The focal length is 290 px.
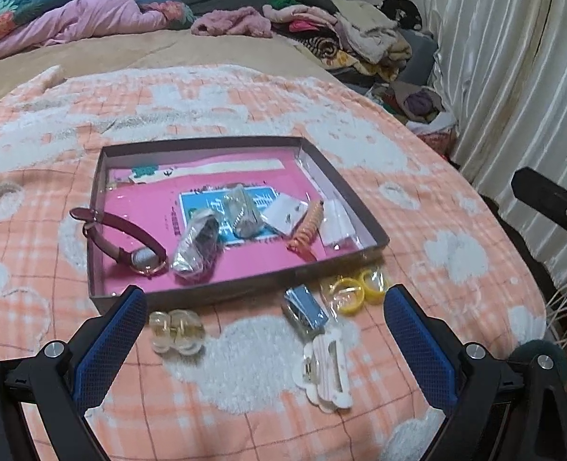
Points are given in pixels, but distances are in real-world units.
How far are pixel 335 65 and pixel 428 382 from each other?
1.781 metres

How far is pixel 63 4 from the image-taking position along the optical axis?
2.487 feet

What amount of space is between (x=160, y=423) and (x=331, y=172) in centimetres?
35.7

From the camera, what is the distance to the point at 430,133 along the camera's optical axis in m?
1.366

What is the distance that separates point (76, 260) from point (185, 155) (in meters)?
0.207

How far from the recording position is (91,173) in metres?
0.318

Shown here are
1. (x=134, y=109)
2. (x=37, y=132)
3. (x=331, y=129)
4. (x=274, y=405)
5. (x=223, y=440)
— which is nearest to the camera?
(x=223, y=440)

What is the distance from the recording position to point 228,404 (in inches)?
7.79

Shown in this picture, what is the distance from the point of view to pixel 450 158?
156.7 cm

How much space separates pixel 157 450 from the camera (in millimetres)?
156

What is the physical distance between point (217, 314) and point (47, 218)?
0.747 ft

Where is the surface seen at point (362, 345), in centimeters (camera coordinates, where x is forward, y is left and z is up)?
(26.4, -7.8, -11.3)

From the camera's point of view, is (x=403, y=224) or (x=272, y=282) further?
(x=403, y=224)

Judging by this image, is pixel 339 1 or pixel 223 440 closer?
pixel 223 440

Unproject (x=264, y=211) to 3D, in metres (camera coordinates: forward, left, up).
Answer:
(0.348, 0.023, 0.023)

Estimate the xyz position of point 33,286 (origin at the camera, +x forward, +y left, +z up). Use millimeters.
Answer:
(199, 235, -60)

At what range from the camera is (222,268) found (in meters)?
0.281

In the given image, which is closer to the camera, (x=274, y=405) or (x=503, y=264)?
(x=274, y=405)

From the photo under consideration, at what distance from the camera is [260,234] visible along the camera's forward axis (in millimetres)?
323

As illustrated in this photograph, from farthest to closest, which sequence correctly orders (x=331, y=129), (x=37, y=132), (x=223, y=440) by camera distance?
(x=331, y=129), (x=37, y=132), (x=223, y=440)

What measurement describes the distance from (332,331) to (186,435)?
0.151 metres

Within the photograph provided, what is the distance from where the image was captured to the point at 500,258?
408 mm

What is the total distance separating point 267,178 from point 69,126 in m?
0.361
